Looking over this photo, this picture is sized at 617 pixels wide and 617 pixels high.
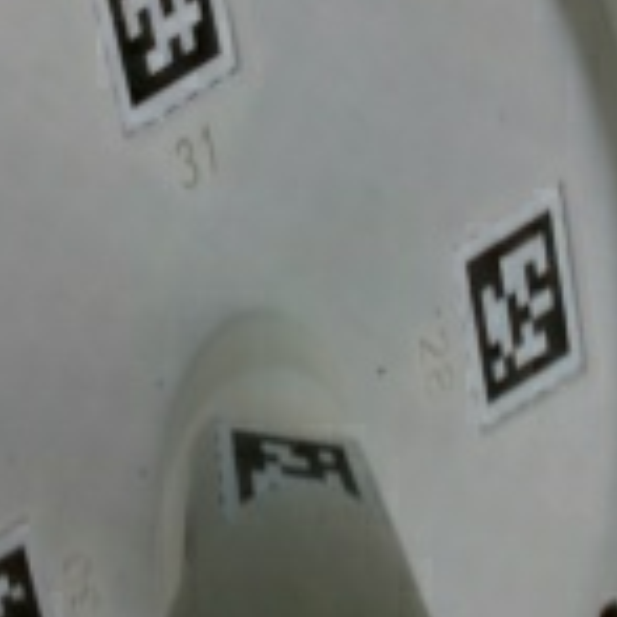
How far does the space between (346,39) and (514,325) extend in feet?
0.179

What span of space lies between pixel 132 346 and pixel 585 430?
107 millimetres

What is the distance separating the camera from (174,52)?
0.456 feet

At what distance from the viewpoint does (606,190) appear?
15.6cm

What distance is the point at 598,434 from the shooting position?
0.163m

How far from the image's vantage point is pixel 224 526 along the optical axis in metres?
0.091

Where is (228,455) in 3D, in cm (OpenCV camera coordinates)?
(-1.4, 1.4, 11.2)

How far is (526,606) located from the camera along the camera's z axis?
6.56 inches

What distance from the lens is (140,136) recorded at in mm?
140

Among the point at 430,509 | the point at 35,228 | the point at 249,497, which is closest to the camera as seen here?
the point at 249,497

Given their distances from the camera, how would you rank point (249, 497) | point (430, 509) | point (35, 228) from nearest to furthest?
point (249, 497)
point (35, 228)
point (430, 509)

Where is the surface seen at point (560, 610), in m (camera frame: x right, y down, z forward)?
(0.062, 0.042, 0.168)

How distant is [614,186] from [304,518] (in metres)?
0.104

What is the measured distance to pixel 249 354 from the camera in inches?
5.72

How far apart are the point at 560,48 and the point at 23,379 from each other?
0.125 metres

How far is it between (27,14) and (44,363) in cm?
4.2

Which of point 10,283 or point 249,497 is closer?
point 249,497

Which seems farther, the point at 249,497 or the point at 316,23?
the point at 316,23

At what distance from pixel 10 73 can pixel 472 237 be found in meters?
0.102

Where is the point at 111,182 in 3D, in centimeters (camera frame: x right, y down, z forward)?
(-4.2, -1.5, 14.0)

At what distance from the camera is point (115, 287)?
14.3 centimetres

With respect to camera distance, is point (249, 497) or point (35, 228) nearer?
point (249, 497)

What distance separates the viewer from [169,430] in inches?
5.84
